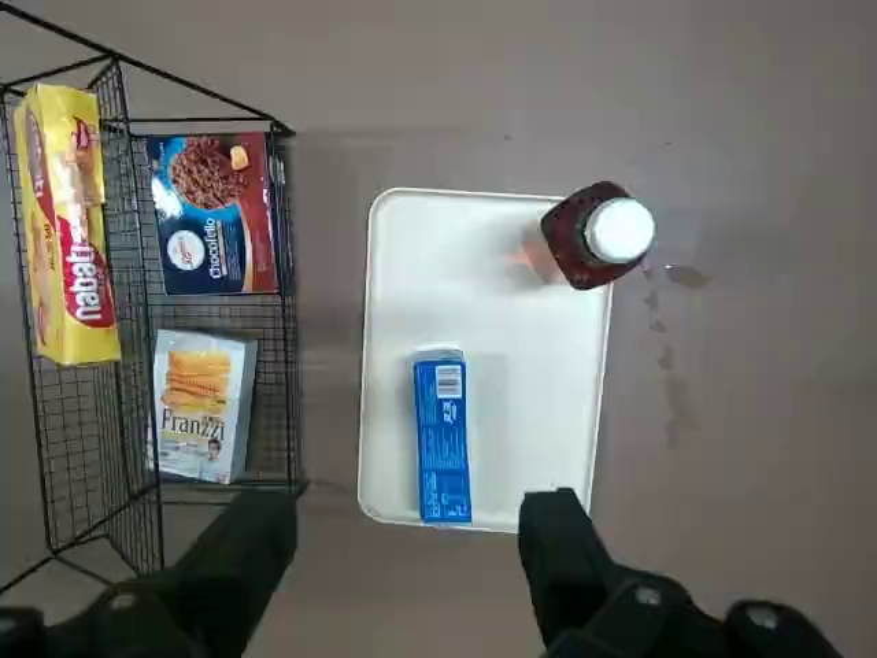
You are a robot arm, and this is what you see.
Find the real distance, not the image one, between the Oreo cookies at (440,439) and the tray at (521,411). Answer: 11 centimetres.
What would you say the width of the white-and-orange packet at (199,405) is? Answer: 10 centimetres.
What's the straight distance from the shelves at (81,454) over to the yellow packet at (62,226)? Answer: 37 centimetres.
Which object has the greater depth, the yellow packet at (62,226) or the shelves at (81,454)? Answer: The shelves.
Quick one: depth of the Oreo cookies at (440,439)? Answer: 55 centimetres.
